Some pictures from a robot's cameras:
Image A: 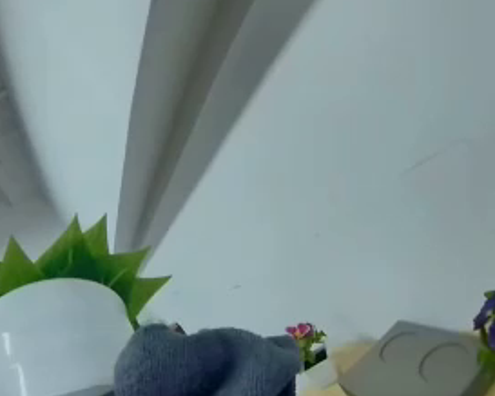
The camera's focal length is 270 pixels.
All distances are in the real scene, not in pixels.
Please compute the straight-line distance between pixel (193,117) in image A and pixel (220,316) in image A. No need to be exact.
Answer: 873 millimetres
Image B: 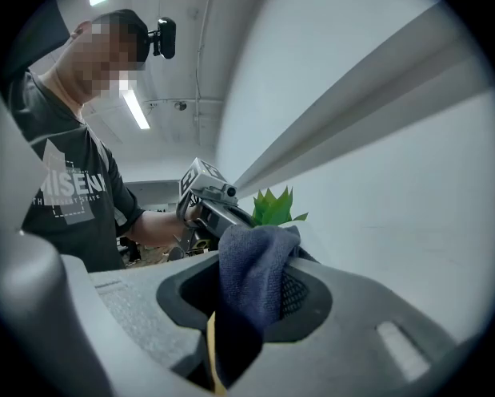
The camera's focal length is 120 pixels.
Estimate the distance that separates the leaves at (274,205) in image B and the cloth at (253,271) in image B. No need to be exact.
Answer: 93 millimetres
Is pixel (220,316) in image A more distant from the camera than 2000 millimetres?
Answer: no
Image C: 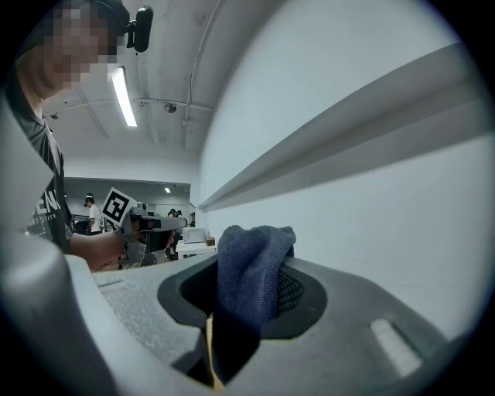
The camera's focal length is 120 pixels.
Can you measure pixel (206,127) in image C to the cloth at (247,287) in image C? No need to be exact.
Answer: 2538 millimetres
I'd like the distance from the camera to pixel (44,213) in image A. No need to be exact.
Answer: 2496 millimetres
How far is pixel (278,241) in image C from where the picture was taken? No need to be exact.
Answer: 89 millimetres
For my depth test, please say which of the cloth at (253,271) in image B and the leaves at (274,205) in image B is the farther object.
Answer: the leaves
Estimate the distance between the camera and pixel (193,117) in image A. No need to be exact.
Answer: 675 millimetres
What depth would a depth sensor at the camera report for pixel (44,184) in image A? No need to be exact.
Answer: 2084 millimetres
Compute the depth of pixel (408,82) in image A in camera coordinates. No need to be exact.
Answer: 366 millimetres
